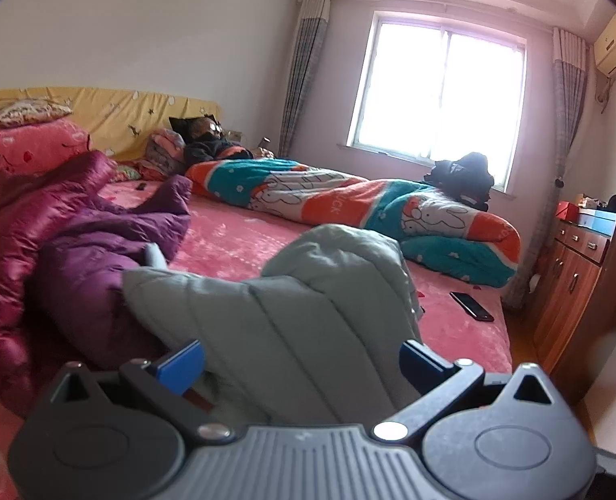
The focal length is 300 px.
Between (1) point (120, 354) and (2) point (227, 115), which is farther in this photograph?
(2) point (227, 115)

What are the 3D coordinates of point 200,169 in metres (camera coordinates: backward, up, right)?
(-1.186, 0.349, -0.453)

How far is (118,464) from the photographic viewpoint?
3.9 centimetres

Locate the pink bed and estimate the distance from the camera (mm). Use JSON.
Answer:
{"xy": [240, 236], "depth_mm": 717}

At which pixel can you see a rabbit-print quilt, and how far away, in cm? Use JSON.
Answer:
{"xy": [345, 200], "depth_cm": 101.9}

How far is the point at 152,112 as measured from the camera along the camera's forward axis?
157.0cm

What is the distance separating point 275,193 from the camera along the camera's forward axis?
1.074 metres

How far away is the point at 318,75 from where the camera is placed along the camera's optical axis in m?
2.581

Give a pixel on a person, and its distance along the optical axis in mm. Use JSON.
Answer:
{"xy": [212, 144], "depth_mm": 1488}

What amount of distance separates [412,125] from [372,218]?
1.787 meters

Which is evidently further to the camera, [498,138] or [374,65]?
[374,65]

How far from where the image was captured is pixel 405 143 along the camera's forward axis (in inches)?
93.71

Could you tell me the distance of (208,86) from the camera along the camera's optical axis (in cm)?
193.9

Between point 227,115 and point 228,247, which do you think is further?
point 227,115

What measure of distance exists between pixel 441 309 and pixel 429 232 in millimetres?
437

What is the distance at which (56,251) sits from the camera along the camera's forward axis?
0.731 feet

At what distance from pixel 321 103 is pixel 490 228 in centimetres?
225.7

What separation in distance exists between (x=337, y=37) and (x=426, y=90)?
3.433 feet

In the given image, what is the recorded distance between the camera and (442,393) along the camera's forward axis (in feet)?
0.234

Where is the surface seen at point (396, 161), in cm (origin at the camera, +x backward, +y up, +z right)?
(-236.3, 74.3, 73.2)
